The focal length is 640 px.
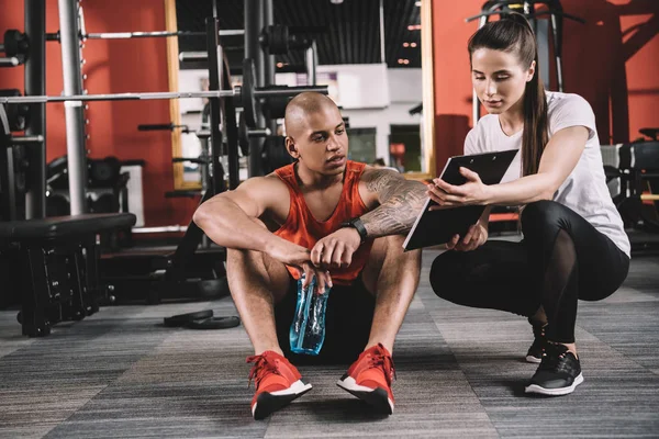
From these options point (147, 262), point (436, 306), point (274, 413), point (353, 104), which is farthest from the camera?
point (353, 104)

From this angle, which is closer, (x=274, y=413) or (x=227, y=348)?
(x=274, y=413)

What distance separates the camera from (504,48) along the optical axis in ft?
5.27

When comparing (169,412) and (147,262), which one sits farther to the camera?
(147,262)

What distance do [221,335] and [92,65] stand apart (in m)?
4.84

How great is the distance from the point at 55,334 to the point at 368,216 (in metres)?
1.75

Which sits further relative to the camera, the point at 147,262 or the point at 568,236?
the point at 147,262

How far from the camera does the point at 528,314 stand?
1.89m

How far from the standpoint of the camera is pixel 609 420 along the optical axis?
1388 mm

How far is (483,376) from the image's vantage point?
5.90 feet

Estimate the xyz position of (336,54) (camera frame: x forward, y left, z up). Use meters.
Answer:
(12.03, -0.13, 3.11)

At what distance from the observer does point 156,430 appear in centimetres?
144

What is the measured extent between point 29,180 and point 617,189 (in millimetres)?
4700

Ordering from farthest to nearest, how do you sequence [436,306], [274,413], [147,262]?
[147,262] > [436,306] > [274,413]

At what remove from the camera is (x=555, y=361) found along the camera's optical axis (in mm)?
1636

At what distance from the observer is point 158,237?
664cm

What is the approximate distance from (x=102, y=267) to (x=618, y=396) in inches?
115

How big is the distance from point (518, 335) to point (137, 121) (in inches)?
204

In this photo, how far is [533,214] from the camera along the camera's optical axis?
1627mm

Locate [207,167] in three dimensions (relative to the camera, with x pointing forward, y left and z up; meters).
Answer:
(5.52, 1.06, 0.45)

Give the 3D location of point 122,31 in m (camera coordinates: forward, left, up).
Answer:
(6.57, 2.13, 1.93)

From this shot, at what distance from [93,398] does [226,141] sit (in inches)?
76.9

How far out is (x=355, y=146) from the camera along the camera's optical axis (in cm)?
827
